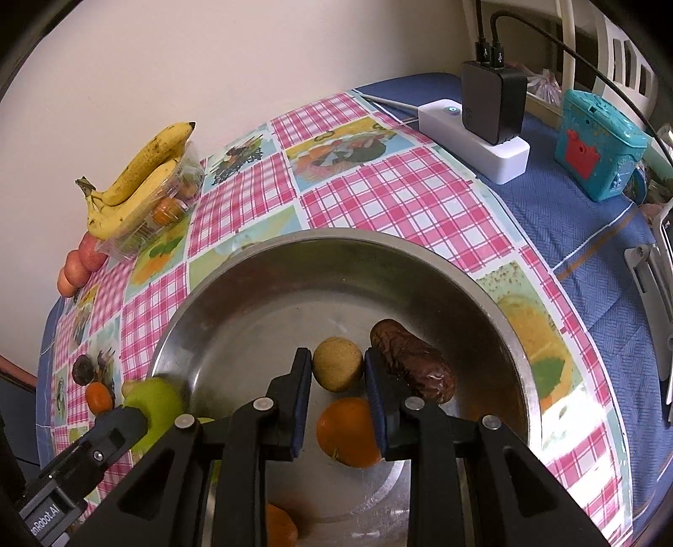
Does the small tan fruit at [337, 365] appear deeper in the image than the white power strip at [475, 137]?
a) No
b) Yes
a)
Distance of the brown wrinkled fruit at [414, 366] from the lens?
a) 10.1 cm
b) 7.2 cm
a)
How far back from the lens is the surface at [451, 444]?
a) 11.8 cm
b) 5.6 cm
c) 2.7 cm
b)
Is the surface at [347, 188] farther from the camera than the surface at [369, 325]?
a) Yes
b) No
a)
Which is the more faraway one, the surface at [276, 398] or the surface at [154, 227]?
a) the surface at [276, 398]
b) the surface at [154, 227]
b)
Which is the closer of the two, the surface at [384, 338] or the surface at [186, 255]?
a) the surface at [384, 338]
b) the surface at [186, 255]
a)
